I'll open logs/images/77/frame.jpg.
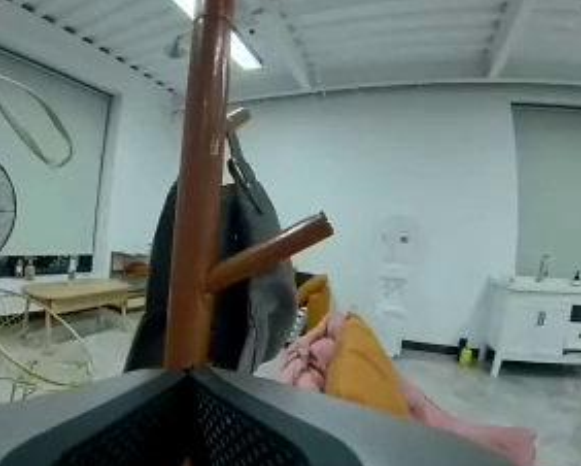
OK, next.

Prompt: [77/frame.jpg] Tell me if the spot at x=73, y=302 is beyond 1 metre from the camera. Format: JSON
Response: {"result": true}

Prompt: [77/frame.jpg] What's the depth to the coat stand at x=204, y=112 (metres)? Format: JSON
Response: {"result_m": 0.20}

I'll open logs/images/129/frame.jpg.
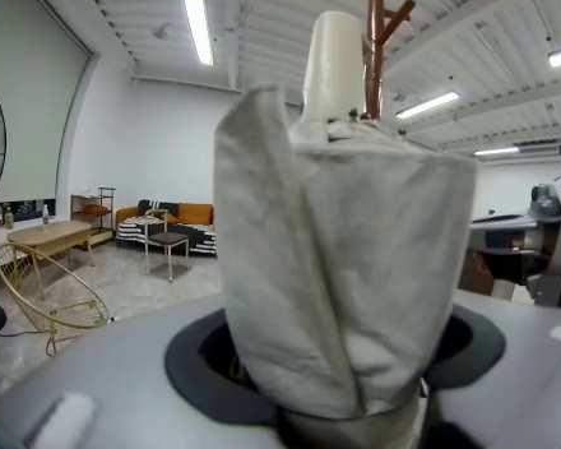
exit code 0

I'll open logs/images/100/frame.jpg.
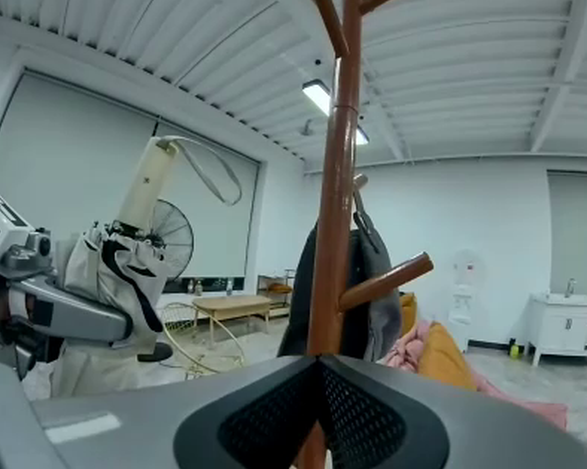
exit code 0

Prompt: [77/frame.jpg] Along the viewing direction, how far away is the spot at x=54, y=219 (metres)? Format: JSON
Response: {"result_m": 2.45}

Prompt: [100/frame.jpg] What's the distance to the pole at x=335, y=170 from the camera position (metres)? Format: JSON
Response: {"result_m": 0.21}

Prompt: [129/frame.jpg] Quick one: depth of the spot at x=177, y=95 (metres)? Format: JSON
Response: {"result_m": 2.69}

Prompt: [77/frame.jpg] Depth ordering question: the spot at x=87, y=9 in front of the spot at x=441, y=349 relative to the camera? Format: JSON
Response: {"result": true}

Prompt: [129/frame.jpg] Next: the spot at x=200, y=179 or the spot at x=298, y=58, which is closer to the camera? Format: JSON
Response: {"result": "spot at x=298, y=58"}

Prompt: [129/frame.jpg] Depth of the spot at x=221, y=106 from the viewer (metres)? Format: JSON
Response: {"result_m": 2.88}

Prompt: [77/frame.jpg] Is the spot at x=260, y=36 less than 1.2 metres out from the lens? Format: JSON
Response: {"result": false}

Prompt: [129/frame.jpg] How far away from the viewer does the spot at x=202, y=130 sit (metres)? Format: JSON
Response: {"result_m": 2.89}

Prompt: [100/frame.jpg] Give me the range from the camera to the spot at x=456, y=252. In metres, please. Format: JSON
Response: {"result_m": 2.46}

